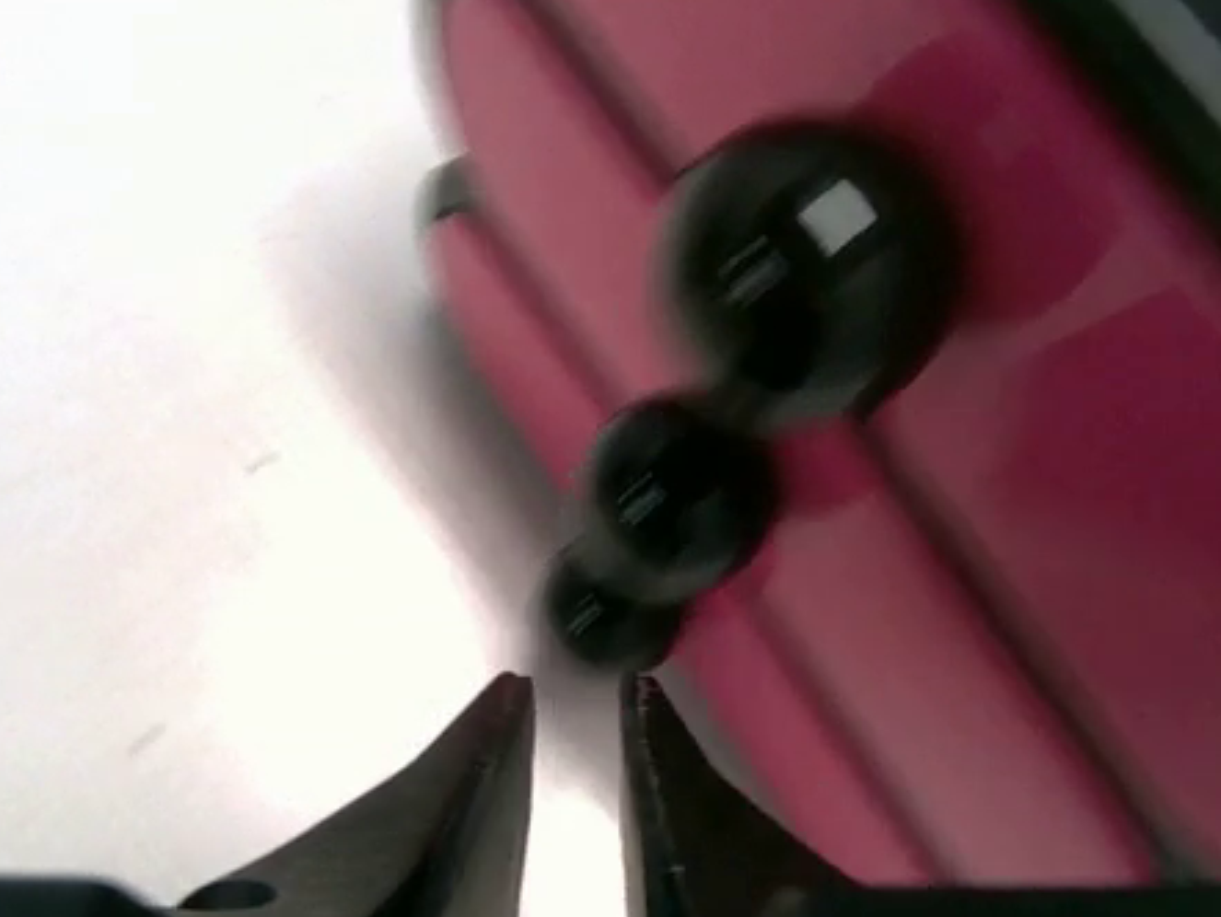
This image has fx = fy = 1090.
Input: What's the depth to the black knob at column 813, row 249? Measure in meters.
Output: In this image, the depth of the black knob at column 813, row 249 is roughly 0.102 m.
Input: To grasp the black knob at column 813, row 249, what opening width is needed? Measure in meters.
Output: The span of the black knob at column 813, row 249 from edge to edge is 0.028 m.
